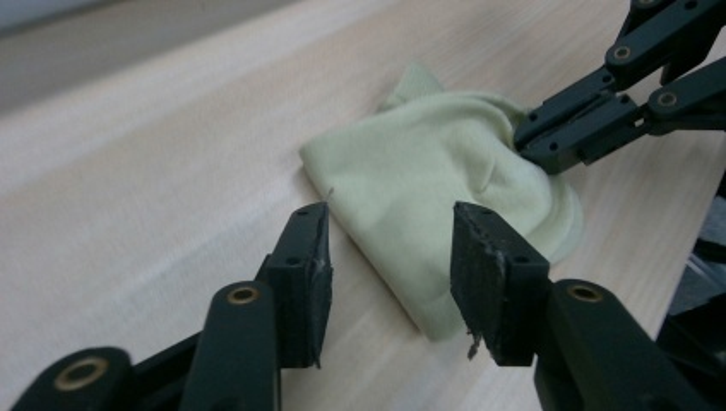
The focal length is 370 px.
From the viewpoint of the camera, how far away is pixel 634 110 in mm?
127

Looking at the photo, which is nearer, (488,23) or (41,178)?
(41,178)

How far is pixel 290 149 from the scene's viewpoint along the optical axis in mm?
141

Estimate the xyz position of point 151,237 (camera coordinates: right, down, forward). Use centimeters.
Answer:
(-6.6, 1.0, 11.5)

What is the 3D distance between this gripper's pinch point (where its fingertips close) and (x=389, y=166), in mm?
20

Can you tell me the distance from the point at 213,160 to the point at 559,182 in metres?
0.134

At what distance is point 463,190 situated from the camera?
124 millimetres

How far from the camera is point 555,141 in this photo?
13.9 centimetres

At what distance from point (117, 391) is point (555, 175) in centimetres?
15.3

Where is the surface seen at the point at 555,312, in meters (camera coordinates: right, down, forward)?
(0.032, 0.018, 0.062)

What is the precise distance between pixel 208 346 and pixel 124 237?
79 millimetres

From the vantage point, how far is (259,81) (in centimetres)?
15.0

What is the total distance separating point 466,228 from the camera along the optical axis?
3.31 inches

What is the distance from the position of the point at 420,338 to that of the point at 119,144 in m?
0.120

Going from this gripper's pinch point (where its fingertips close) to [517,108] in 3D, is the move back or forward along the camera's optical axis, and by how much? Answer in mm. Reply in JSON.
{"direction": "forward", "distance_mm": 35}

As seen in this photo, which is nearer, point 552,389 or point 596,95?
point 552,389

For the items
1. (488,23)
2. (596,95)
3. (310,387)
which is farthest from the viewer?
(488,23)

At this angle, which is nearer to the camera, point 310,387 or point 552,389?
point 552,389

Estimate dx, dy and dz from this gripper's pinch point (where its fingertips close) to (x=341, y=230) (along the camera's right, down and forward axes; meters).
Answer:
(-0.017, 0.001, 0.013)

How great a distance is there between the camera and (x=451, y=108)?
0.422 feet

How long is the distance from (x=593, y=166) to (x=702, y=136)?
0.311ft

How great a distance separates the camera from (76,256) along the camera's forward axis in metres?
0.108

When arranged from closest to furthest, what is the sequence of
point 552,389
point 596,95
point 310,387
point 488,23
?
point 552,389, point 310,387, point 596,95, point 488,23

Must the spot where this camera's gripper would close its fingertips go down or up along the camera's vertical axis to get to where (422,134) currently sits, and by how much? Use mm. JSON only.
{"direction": "up", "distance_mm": 31}

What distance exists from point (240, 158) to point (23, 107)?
0.071 metres

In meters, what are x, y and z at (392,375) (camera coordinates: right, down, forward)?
(0.009, 0.054, 0.117)

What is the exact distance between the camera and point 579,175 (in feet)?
0.579
